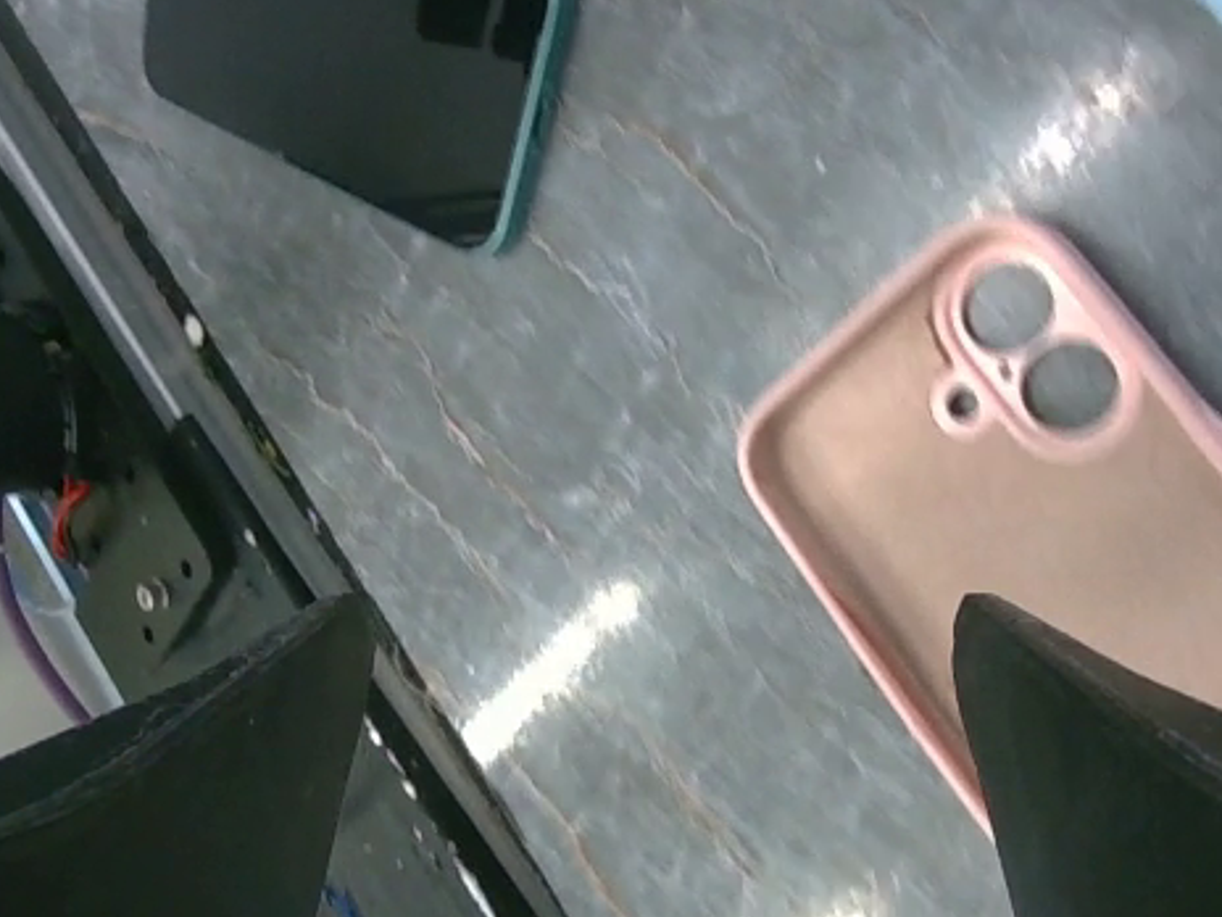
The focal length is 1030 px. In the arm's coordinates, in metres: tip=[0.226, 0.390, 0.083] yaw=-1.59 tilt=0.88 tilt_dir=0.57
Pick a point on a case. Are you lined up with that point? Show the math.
Case: at (1154, 581)
Where the gripper would land if it went straight down: (860, 529)
Offset right in the picture: about 0.055 m
Offset up in the picture: about -0.003 m
Picture right, in the arm's axes = (cos(yaw), sin(yaw)) = (cos(-1.59), sin(-1.59)) = (-0.019, -1.000)
Picture up, in the arm's axes = (-sin(yaw), cos(yaw)) = (1.000, -0.019)
Move = offset right * picture right + offset up * picture up = 0.055 * (-0.019, -1.000) + (-0.003) * (1.000, -0.019) = (-0.004, -0.055) m
New position = tip + move = (0.226, 0.390) + (-0.004, -0.055) = (0.222, 0.335) m
Distance to move = sqrt((-0.004)^2 + (-0.055)^2) = 0.055 m
Lined up (within 0.02 m)? 0.055 >= 0.02, so no
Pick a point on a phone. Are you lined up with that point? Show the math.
Phone: at (351, 40)
Where the gripper would land if it went straight down: (860, 529)
Offset right in the picture: about -0.133 m
Offset up in the picture: about 0.109 m
Picture right, in the arm's axes = (cos(yaw), sin(yaw)) = (cos(-1.59), sin(-1.59)) = (-0.019, -1.000)
Picture up, in the arm's axes = (-sin(yaw), cos(yaw)) = (1.000, -0.019)
Move = offset right * picture right + offset up * picture up = -0.133 * (-0.019, -1.000) + 0.109 * (1.000, -0.019) = (0.112, 0.131) m
New position = tip + move = (0.226, 0.390) + (0.112, 0.131) = (0.338, 0.521) m
Distance to move = sqrt(0.112^2 + 0.131^2) = 0.172 m
Lined up (within 0.02 m)? 0.172 >= 0.02, so no
